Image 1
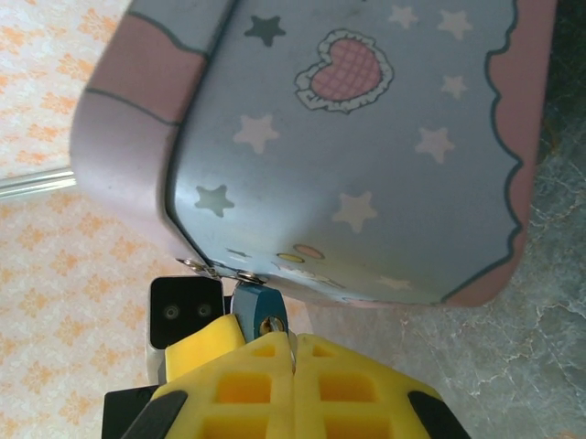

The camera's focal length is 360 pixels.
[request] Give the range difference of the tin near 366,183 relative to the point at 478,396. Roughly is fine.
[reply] about -127 millimeters
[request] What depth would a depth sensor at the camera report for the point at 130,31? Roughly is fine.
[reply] about 68 millimeters
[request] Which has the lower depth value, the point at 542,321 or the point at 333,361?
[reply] the point at 333,361
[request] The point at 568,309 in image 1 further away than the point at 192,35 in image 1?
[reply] yes
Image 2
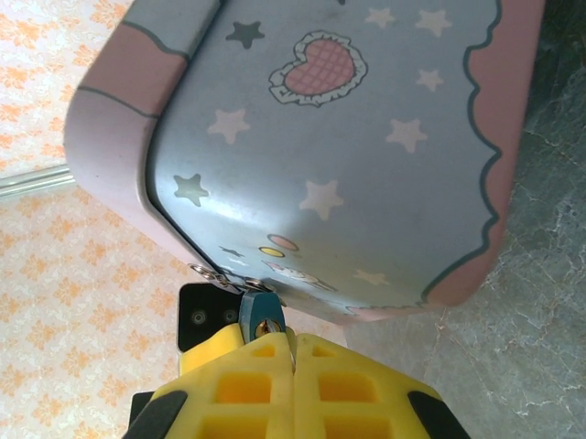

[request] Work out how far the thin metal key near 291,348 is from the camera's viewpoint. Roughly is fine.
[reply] about 82 millimeters
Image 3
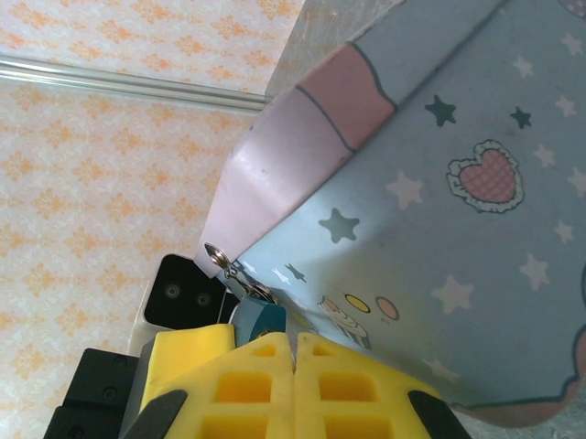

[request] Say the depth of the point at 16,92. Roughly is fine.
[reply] about 694 millimeters
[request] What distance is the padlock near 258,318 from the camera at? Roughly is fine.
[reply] about 111 millimeters
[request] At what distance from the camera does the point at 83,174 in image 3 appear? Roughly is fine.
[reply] about 706 millimeters
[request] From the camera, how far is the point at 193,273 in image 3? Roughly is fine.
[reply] about 207 millimeters
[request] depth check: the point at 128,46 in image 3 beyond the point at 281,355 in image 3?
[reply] yes
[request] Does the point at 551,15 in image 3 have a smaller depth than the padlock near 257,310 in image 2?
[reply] yes
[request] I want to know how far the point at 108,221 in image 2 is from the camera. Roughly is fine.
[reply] about 788 millimeters
